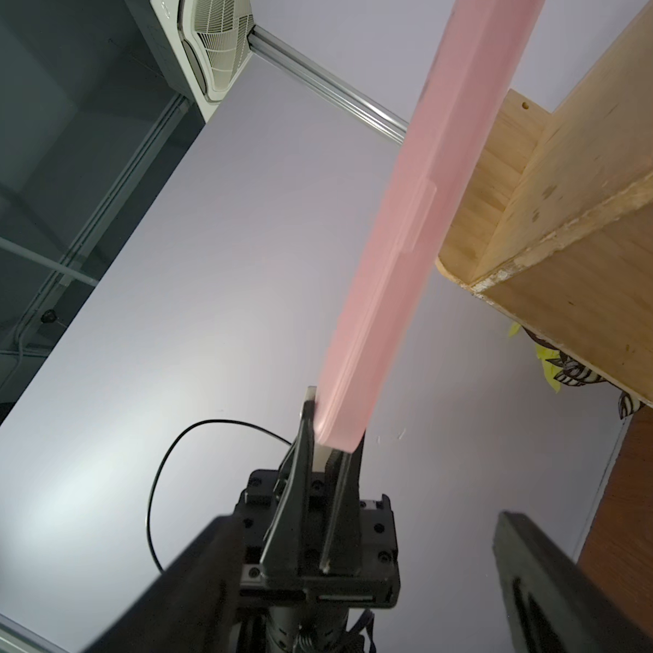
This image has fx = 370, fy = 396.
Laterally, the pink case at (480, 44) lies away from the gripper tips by 4 centimetres to the right.
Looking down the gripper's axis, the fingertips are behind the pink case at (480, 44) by 8 centimetres.
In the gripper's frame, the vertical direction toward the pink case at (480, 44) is up.
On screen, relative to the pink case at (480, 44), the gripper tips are lower.
